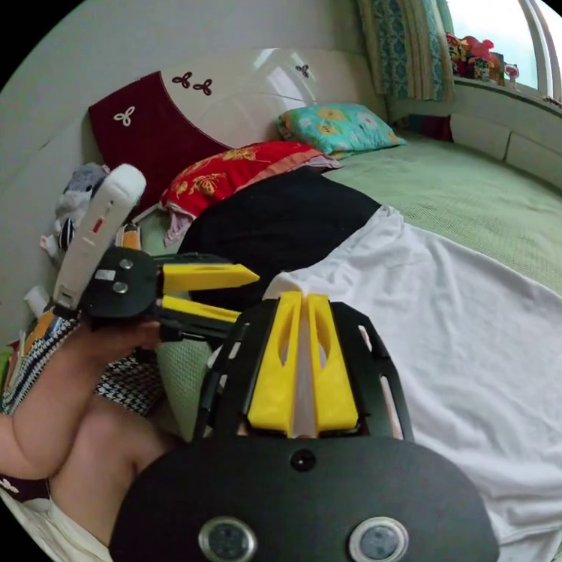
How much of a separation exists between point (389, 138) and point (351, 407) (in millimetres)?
1185

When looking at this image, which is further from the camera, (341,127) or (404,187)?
(341,127)

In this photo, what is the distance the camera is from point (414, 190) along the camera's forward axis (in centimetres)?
44.3

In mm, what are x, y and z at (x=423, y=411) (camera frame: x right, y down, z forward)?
(130, 120, 140)

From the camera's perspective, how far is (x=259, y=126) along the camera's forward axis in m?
0.837

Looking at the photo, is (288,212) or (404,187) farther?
(404,187)

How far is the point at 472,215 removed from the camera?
321 mm

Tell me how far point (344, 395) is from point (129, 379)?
0.905m

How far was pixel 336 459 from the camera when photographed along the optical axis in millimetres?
39

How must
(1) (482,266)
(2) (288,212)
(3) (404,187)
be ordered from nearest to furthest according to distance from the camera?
(1) (482,266) < (2) (288,212) < (3) (404,187)

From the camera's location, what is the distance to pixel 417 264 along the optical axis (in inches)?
10.24

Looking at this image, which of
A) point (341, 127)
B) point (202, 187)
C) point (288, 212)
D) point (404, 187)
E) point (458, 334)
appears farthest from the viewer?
point (341, 127)

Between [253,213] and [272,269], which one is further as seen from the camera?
[253,213]

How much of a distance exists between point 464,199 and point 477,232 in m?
0.163

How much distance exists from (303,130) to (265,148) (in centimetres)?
22.8

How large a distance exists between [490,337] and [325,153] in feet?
2.596

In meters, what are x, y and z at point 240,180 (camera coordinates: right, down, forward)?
(-0.131, -0.312, 0.615)

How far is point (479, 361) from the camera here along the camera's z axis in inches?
5.83

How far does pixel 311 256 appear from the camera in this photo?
1.024ft

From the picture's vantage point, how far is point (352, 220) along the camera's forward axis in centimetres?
34.6

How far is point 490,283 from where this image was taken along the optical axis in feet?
0.660

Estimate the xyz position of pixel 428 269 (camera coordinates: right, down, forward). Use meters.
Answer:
(0.207, -0.020, 0.249)

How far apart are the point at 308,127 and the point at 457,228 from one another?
744mm
